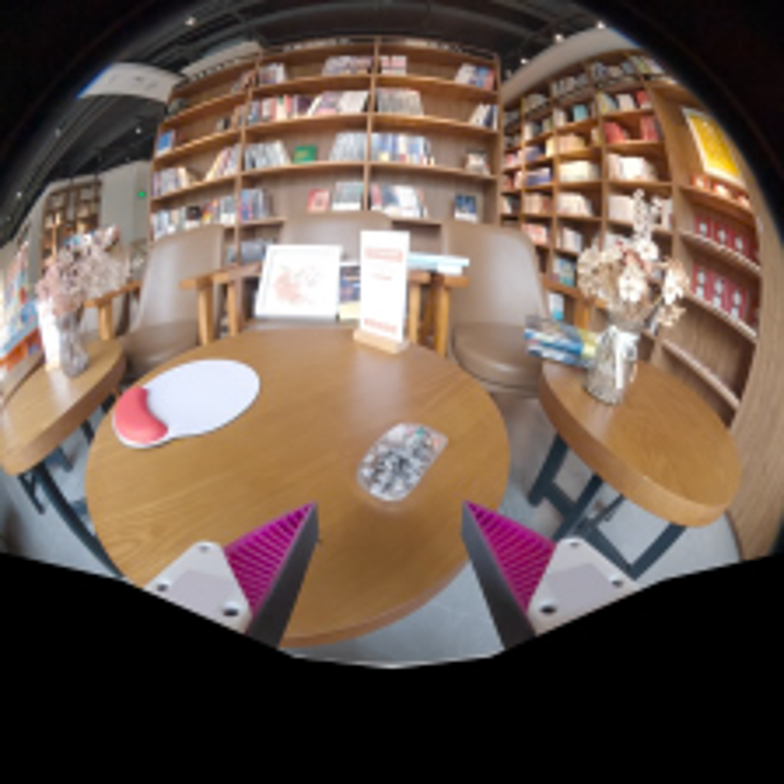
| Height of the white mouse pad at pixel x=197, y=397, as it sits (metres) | 0.019 |
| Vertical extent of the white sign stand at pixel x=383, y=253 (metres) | 0.207 |
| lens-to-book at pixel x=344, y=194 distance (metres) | 1.678 |
